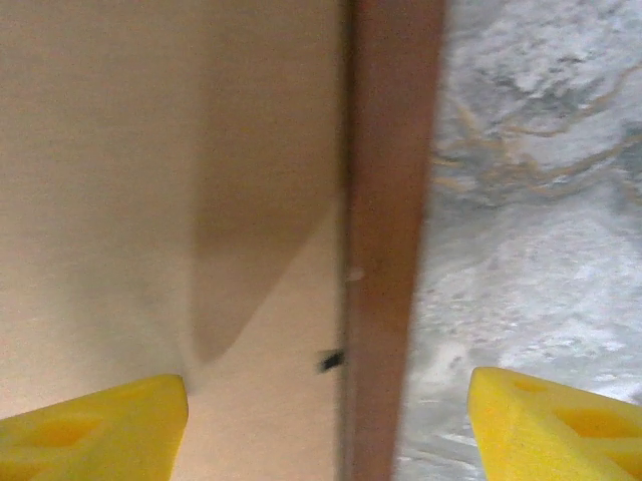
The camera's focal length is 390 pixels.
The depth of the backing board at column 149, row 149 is 7.9 centimeters.
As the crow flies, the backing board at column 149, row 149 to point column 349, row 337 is 7.0 centimeters.
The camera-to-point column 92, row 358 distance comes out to 9.8 centimeters.
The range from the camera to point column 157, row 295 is 9.4 centimeters.
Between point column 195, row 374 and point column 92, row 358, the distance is 2.6 centimeters.
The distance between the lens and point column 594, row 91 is 9.0 centimeters.
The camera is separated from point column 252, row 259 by 9.5 centimeters.
